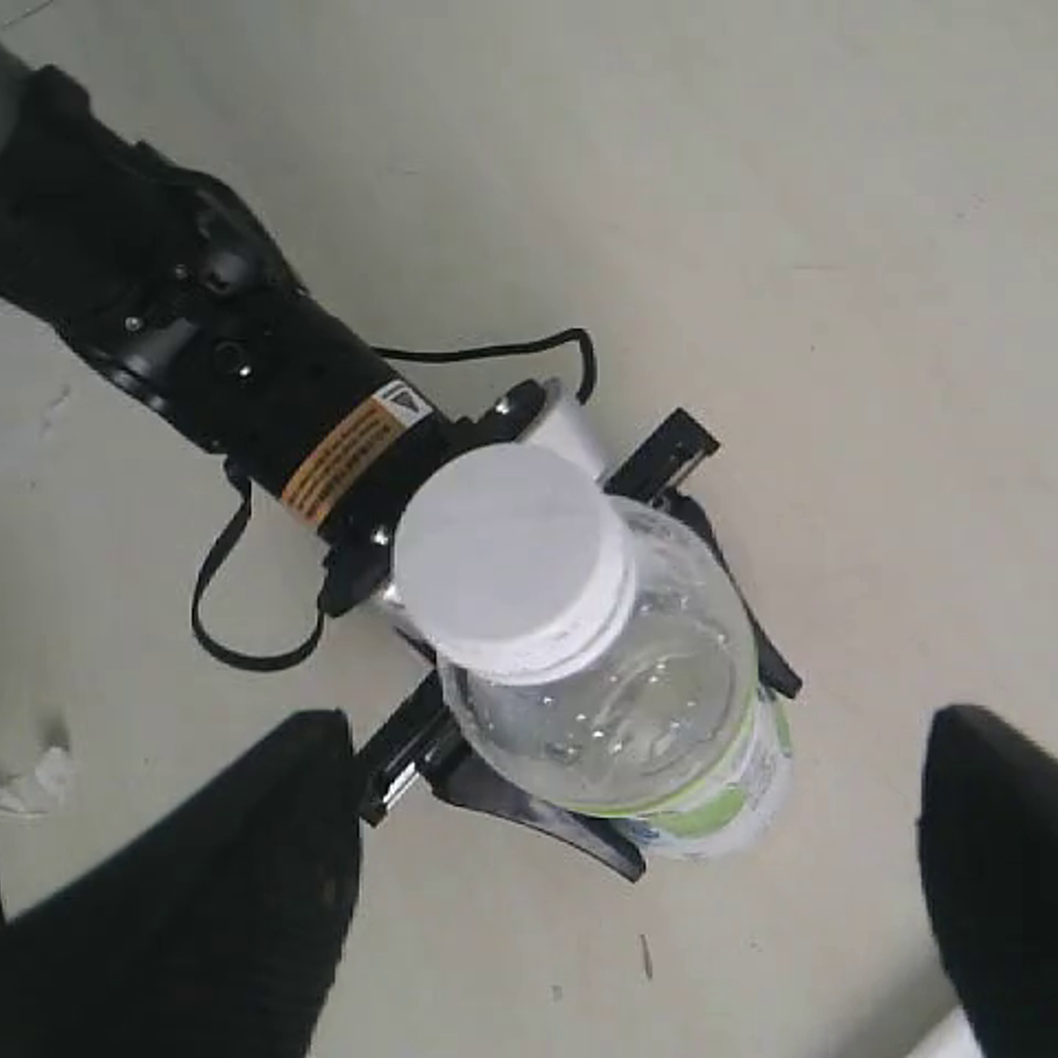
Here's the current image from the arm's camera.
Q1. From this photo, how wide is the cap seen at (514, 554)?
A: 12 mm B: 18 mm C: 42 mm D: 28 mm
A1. C

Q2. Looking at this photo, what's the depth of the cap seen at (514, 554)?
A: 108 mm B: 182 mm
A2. B

